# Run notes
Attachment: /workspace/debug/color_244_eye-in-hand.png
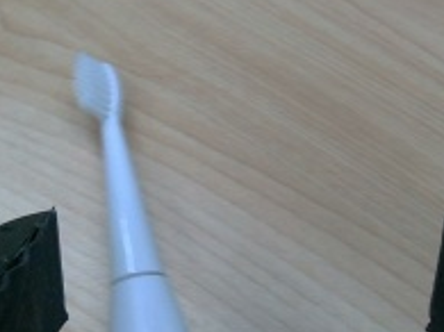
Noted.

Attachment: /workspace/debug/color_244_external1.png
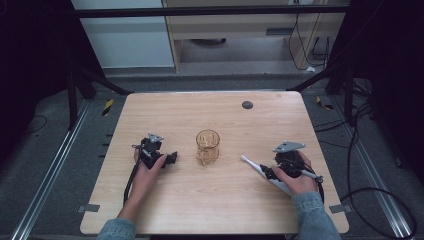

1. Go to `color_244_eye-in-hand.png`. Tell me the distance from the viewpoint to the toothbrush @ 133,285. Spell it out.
fourteen centimetres
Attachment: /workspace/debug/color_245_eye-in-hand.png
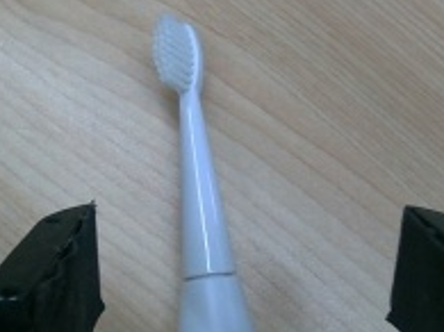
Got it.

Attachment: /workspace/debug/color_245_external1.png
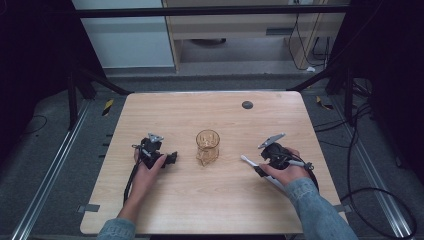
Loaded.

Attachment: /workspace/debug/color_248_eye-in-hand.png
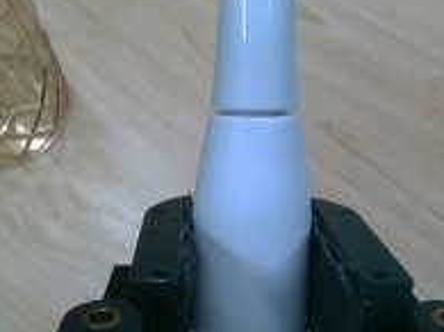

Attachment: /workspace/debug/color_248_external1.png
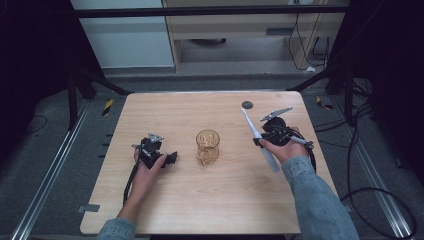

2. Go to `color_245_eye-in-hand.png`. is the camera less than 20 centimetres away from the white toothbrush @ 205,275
yes
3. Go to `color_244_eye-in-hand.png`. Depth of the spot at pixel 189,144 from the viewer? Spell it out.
eighteen centimetres
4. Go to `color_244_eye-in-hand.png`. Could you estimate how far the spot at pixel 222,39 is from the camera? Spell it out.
twenty-one centimetres
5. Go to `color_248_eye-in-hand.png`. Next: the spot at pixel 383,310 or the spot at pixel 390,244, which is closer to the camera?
the spot at pixel 383,310
